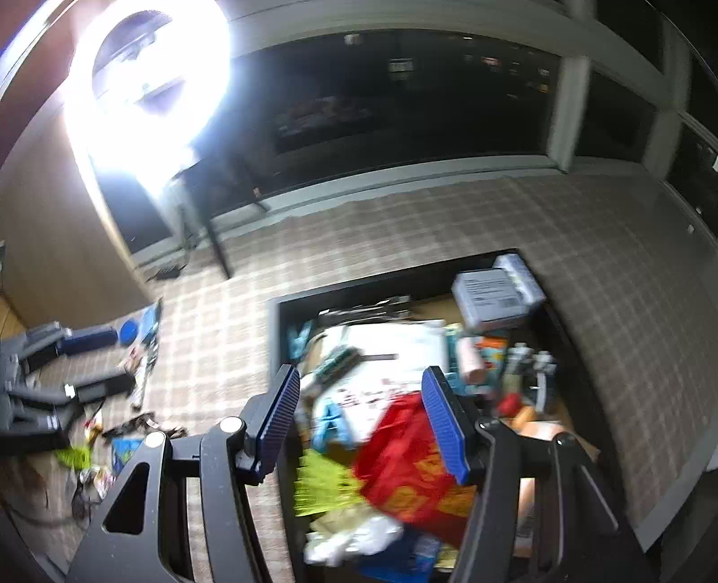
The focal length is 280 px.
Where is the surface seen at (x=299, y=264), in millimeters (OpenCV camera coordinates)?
(-90, -55, 423)

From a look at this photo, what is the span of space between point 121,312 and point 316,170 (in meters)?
0.490

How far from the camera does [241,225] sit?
50.1cm

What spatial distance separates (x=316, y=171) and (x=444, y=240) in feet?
0.892

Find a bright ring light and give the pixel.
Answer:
[148,90]

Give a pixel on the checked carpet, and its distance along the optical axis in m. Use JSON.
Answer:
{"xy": [404, 215], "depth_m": 0.458}

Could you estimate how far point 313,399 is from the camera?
248 millimetres

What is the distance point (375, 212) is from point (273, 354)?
0.309 m

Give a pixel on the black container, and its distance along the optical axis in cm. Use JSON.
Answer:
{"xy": [275, 340], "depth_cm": 29.3}

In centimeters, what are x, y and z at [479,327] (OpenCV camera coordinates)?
(12.8, 2.9, 27.2)

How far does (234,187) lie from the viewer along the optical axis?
45.7 cm

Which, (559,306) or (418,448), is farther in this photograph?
(559,306)

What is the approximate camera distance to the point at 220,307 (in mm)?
396

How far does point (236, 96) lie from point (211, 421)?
0.482m

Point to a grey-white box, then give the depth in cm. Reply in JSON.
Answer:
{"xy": [493, 294], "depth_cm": 28.4}

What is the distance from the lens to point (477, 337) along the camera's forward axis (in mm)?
268

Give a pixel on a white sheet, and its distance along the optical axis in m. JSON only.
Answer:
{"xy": [395, 354], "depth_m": 0.262}

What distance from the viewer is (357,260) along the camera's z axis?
411mm

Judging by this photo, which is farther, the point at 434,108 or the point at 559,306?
the point at 434,108

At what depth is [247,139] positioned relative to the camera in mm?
391

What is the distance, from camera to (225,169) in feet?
1.386

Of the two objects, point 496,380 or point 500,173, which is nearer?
point 496,380
